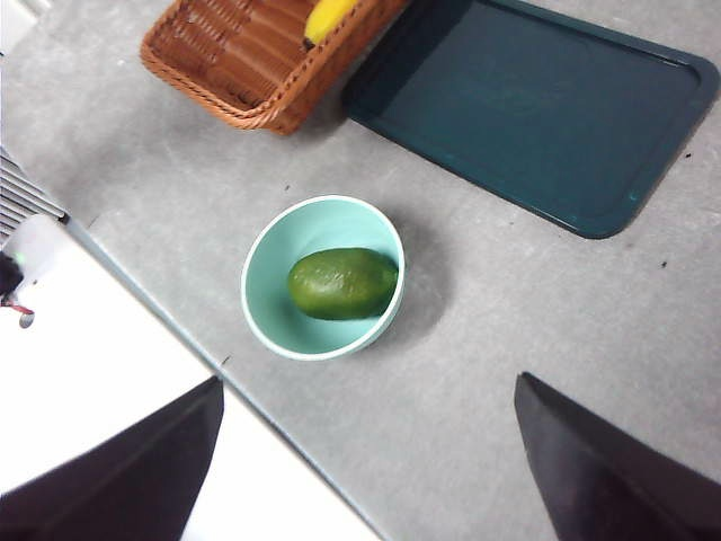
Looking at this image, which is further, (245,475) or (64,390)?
(64,390)

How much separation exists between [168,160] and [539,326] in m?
0.384

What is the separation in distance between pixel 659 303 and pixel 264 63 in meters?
0.407

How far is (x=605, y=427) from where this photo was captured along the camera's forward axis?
0.305 ft

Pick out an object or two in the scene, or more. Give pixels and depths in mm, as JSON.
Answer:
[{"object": "bowl", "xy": [269, 282], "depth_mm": 379}, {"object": "avocado", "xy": [341, 282], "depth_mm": 346}]

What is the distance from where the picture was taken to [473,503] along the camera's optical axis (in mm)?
325

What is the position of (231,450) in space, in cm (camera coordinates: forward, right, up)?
(38.5, -10.4, -13.7)

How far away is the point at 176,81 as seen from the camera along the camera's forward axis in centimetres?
44.8

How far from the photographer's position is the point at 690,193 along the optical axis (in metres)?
0.349

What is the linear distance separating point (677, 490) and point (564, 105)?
1.230ft

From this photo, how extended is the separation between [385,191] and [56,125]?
41.1 cm

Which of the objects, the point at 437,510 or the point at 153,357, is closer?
the point at 437,510

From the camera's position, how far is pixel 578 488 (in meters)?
0.092

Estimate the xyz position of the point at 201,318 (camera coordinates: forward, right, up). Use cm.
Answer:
(43.4, -14.4, -4.2)

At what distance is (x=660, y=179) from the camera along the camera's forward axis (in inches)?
13.99

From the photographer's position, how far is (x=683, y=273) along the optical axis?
0.333 m

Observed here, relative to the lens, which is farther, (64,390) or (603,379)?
(64,390)

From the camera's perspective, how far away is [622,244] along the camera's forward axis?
13.82 inches
